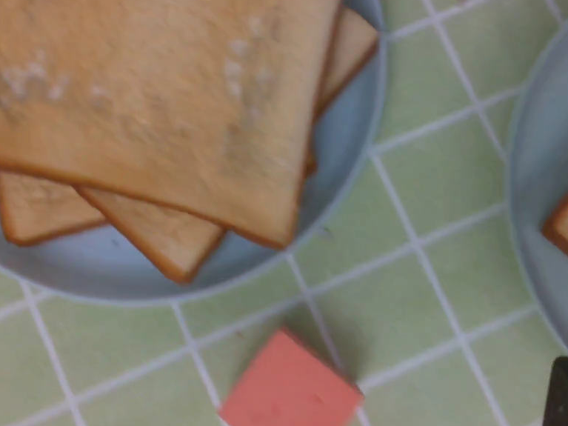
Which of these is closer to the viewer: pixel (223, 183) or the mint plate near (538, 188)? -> Pixel (223, 183) is in front.
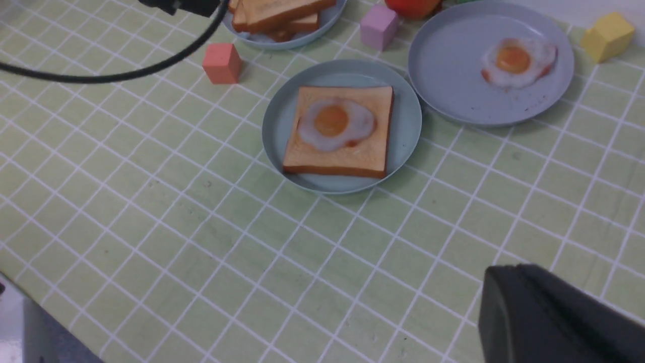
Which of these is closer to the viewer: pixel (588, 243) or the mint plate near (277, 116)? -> Pixel (588, 243) is in front.
